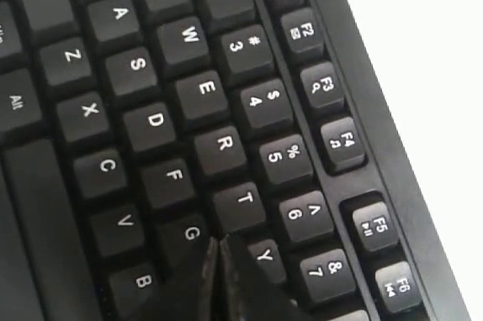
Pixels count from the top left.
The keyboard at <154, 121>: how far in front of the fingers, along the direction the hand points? 2.9 cm ahead.
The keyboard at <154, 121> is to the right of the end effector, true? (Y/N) N
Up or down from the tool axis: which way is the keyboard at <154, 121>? Move up.
